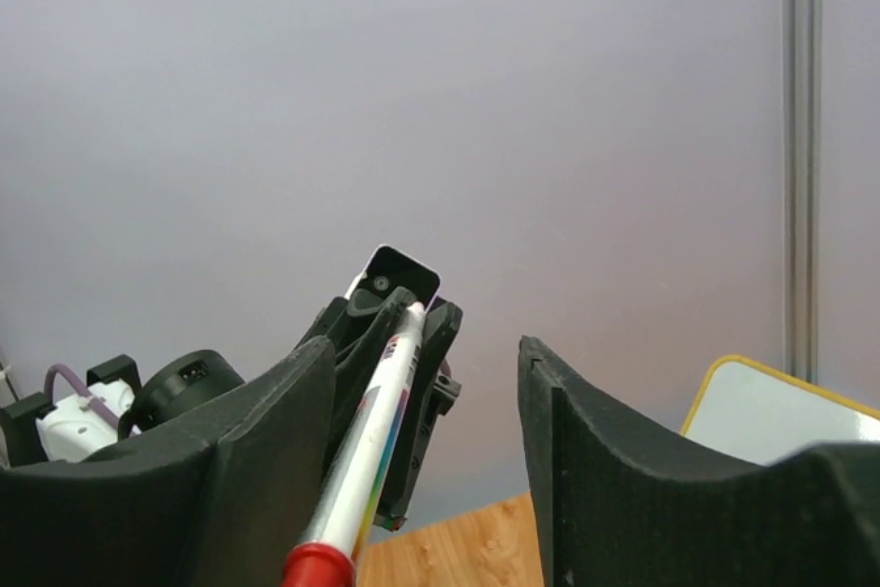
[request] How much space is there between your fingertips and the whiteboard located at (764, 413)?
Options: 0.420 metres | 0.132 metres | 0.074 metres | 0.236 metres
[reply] 0.420 metres
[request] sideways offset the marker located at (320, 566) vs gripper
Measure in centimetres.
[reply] 1.2 centimetres to the left.
